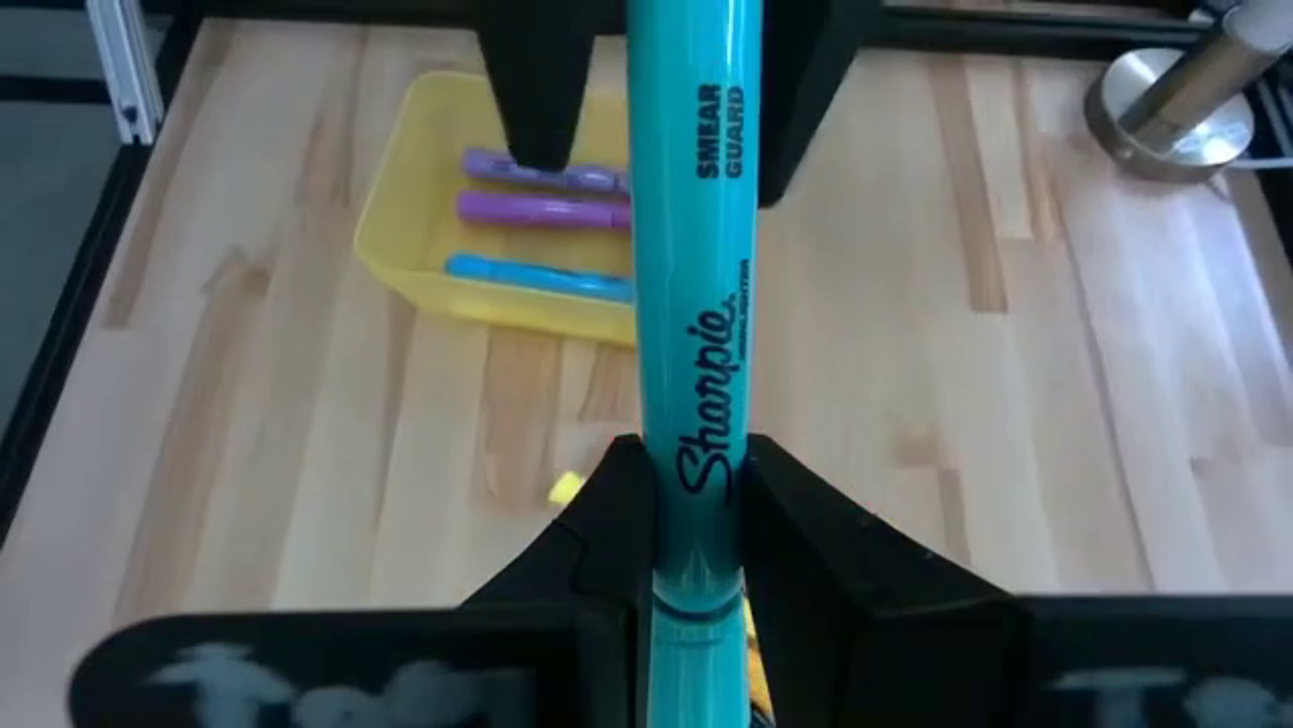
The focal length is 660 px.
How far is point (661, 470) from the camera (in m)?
0.09
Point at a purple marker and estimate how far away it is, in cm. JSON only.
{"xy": [487, 164], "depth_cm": 39.9}
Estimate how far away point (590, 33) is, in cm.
8.1
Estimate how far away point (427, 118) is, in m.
0.37
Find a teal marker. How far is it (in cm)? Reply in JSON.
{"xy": [693, 37], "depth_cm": 8.1}
